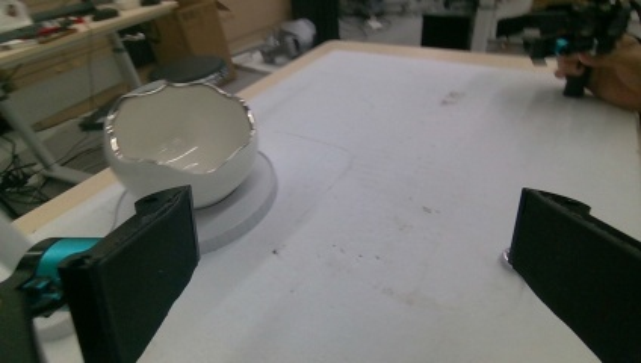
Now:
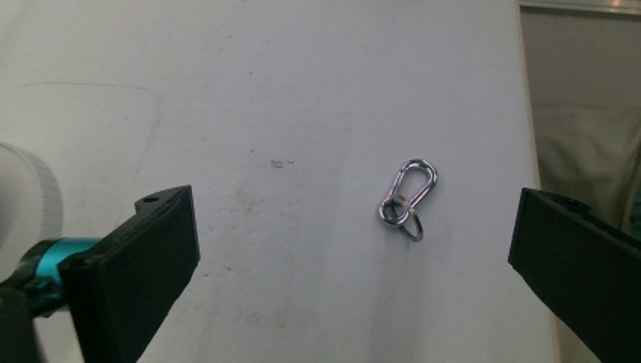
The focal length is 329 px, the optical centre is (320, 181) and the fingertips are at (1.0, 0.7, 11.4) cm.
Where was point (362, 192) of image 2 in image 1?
[490, 242]
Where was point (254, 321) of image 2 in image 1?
[389, 293]
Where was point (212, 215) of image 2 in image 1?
[374, 224]
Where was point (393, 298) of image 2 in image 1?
[505, 316]
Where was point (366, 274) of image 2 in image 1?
[484, 292]
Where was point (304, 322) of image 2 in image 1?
[427, 306]
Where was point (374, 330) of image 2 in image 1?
[484, 331]
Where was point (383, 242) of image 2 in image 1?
[502, 277]
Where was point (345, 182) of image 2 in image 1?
[477, 233]
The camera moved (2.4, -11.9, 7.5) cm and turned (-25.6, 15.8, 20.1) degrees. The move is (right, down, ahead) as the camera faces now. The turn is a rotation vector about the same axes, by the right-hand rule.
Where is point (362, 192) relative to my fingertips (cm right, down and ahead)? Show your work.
In image 1: (490, 242)
Lens distortion: small
Corrected for the turn = (490, 242) rotated by (25.6, -15.8, -20.1) degrees = (378, 51)
Shift in y = 51 - 192 = -141 px
Pixels from centre = 51 - 181 = -130 px
Depth = (focal length * move down - pixels from centre * move ahead) / shift = (329 * (-11.9) - (-130) * 7.5) / (-141) = (-3915.1 - (-975)) / (-141) = -2940.1 / (-141) = 20.9 cm
Right of the camera = (x - centre x) * depth / focal length = (362 - 320) * 20.9 / 329 = 2.7 cm
Down from the camera = (y - centre y) * depth / focal length = (192 - 181) * 20.9 / 329 = 0.7 cm
From the fingertips = (right, down, depth) - fingertips = (2.7, 0.7, 20.9) - (1.0, 0.7, 11.4) = (1.7, 0.0, 9.5) cm
Between the fingers? no
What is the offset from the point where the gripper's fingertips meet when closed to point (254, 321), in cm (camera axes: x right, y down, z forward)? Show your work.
In image 1: (389, 293)
Lens distortion: small
Corrected for the turn = (389, 293) rotated by (25.6, -15.8, -20.1) degrees = (304, 130)
Shift in y = 130 - 321 = -191 px
Pixels from centre = 130 - 181 = -51 px
Depth = (focal length * move down - pixels from centre * move ahead) / shift = (329 * (-11.9) - (-51) * 7.5) / (-191) = (-3915.1 - (-382.5)) / (-191) = -3532.6 / (-191) = 18.5 cm
Right of the camera = (x - centre x) * depth / focal length = (254 - 320) * 18.5 / 329 = -3.7 cm
Down from the camera = (y - centre y) * depth / focal length = (321 - 181) * 18.5 / 329 = 7.9 cm
From the fingertips = (right, down, depth) - fingertips = (-3.7, 7.9, 18.5) - (1.0, 0.7, 11.4) = (-4.7, 7.2, 7.1) cm
Between the fingers? no
